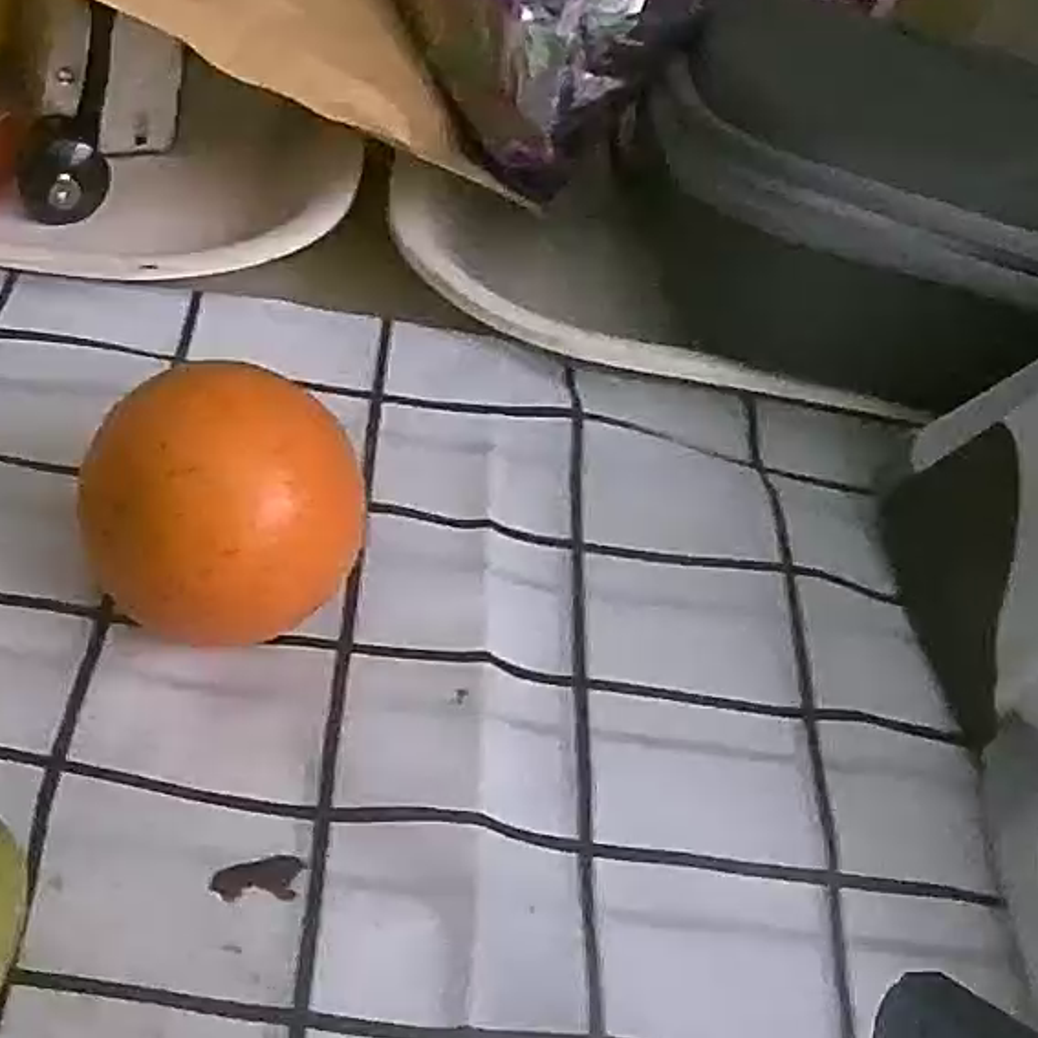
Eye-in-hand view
Width across the orange near [218, 487], please.
(A) 0.032 m
(B) 0.051 m
B
From the camera's point of view, is the orange near [218, 487] or the white plate near [259, 182] farther away?
(A) the white plate
(B) the orange
A
